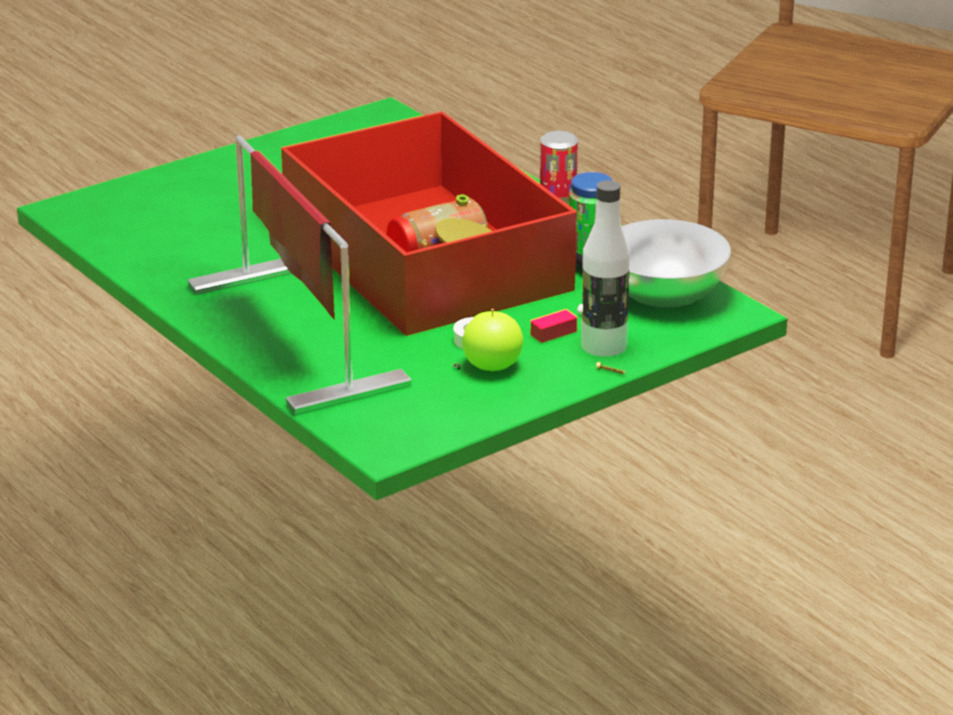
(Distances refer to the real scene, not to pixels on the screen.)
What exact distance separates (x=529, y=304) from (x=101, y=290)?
1.683 meters

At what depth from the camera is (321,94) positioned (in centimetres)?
547.6

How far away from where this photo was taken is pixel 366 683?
354.5cm

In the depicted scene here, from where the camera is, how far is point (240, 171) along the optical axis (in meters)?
3.144

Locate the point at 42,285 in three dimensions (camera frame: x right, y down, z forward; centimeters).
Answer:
(-86.3, -14.3, 465.7)

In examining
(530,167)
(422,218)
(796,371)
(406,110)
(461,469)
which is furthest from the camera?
(530,167)

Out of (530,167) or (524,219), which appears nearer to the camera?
(524,219)

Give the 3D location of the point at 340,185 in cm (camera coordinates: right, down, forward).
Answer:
(-19.7, -24.8, 339.0)

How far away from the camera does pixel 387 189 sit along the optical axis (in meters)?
3.434

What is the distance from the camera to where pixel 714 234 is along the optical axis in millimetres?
3193

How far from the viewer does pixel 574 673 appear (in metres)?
3.566

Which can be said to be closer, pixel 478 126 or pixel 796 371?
pixel 796 371

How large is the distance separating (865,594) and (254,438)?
3.677 feet

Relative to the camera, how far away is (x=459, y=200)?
10.631ft

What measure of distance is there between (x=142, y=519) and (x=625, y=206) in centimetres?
147.6

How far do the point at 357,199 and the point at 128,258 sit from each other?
1.157ft

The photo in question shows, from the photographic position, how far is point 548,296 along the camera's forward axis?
10.432ft
